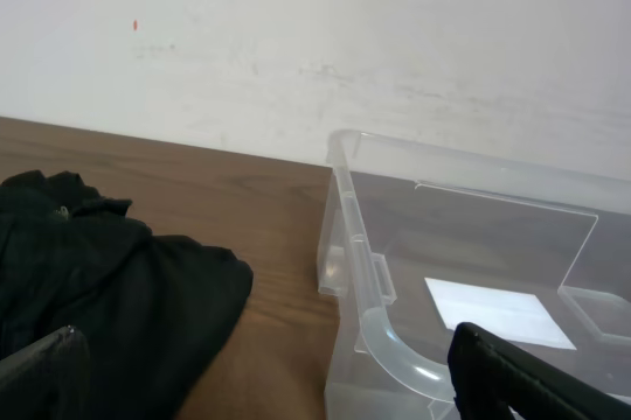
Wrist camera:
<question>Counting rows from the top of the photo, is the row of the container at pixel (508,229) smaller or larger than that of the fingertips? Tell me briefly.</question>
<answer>The row number is smaller for the container at pixel (508,229).</answer>
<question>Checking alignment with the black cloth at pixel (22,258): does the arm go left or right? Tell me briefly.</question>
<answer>Left, no doubt.</answer>
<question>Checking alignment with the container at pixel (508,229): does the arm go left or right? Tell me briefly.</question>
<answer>Right, no doubt.</answer>
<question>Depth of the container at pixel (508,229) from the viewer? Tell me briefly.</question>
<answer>Depth: 15.6 inches.</answer>
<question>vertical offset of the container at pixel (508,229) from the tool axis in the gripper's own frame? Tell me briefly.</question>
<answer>The gripper should go 4.7 inches down.</answer>
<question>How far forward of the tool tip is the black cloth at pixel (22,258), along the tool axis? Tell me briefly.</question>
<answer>The black cloth at pixel (22,258) is 5.4 inches ahead.</answer>
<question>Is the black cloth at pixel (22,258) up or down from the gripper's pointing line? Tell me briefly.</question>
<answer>It's down in the gripper's frame.</answer>
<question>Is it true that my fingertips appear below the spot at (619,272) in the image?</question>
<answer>Yes.</answer>
